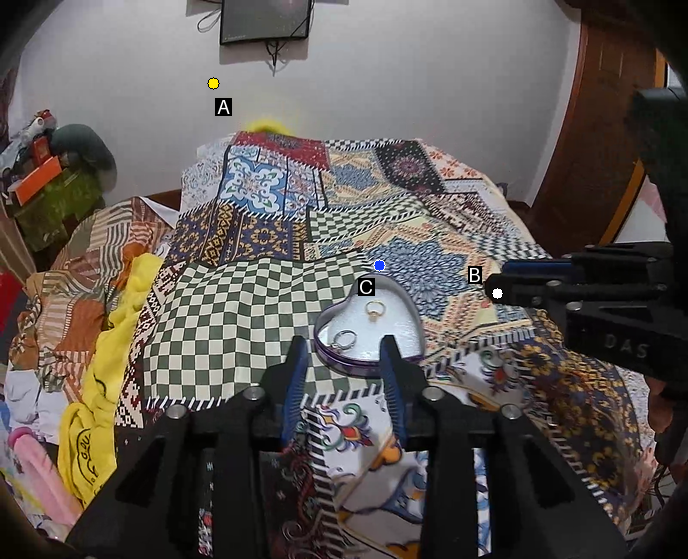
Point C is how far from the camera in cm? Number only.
31.6
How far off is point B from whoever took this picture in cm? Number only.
13.4
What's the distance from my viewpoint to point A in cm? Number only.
88.6
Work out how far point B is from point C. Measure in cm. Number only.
18.9
